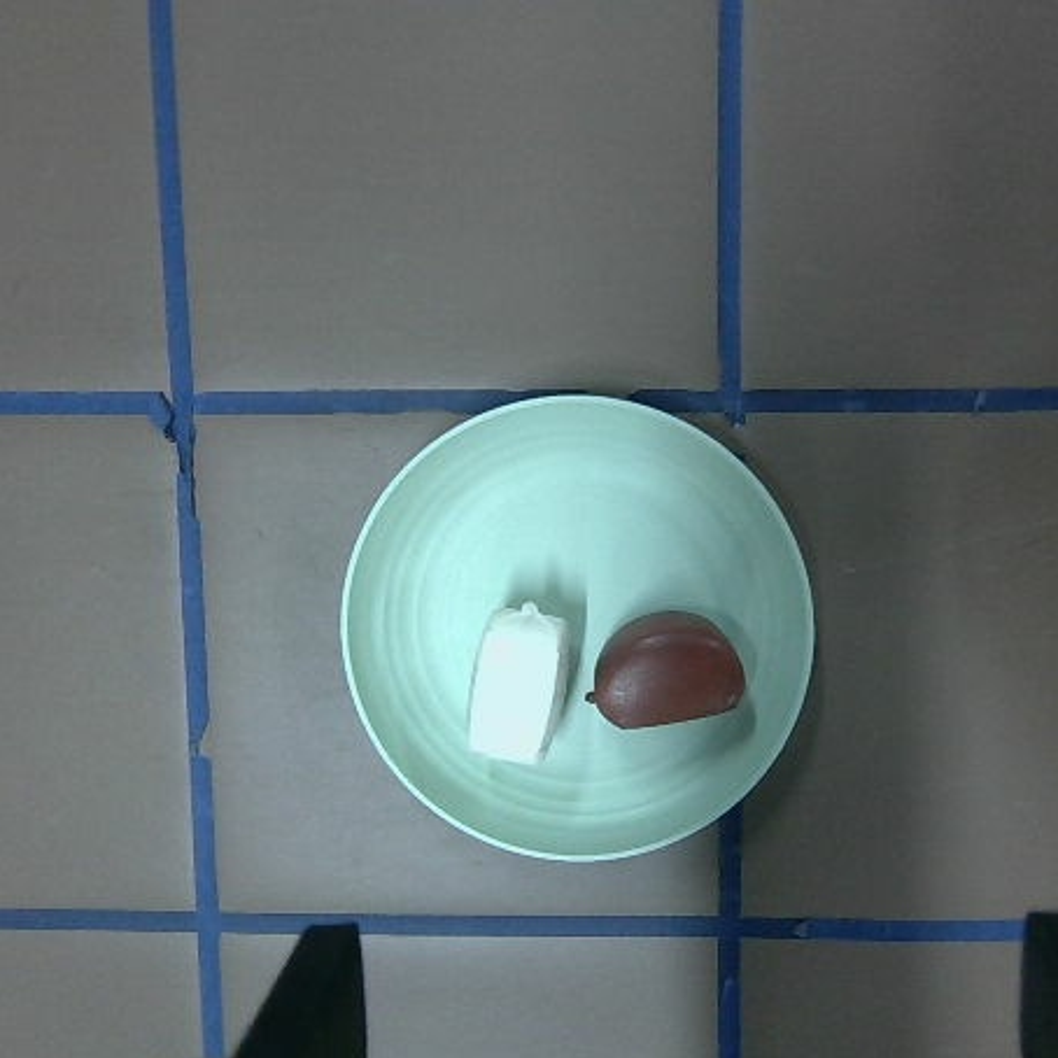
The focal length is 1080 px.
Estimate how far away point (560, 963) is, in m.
0.504
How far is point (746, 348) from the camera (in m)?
0.471
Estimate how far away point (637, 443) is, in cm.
46.4
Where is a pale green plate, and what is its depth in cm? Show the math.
Position in the image: (590, 506)
Edges: (343, 628), (812, 628)
Apparent span = 812 - 343 = 469 px
Real span ≈ 20.0 cm
Distance = focal length × real span / apparent span = 1080 × 20.0 / 469 = 46.1 cm
